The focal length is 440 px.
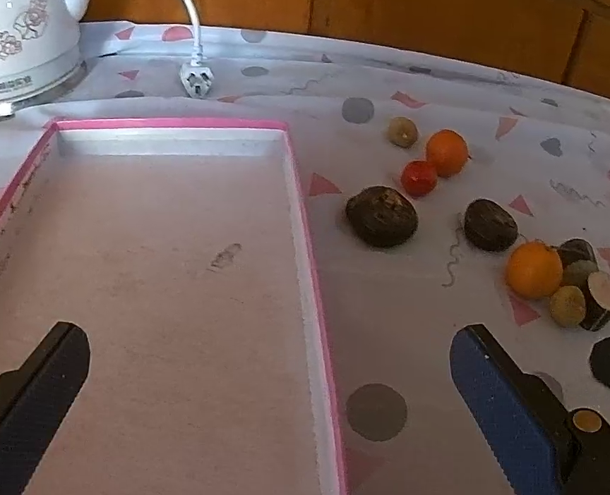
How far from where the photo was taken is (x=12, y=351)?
0.18m

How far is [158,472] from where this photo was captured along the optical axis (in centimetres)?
16.0

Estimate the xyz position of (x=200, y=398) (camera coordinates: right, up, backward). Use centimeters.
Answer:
(-4.7, -7.1, -18.8)

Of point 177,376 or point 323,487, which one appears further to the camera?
point 177,376

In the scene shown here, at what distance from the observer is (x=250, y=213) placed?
0.921ft

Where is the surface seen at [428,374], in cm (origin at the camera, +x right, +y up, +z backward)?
(6.5, -6.8, -21.6)

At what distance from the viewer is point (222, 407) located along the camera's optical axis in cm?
18.7

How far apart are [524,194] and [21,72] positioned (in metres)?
0.49

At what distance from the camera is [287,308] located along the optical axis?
23.2 cm

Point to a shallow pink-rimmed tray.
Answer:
(178,340)

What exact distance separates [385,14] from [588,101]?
1.111 ft

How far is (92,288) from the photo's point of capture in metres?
0.22

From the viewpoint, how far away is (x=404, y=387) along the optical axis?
0.687ft

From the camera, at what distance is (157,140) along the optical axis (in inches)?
12.14

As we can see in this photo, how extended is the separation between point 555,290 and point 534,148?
0.712 ft

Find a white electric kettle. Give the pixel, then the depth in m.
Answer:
(19, 31), 0.301 m

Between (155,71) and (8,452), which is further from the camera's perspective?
(155,71)

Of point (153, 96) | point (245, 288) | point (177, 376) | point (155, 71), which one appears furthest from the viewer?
point (155, 71)

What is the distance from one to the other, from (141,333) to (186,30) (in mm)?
380
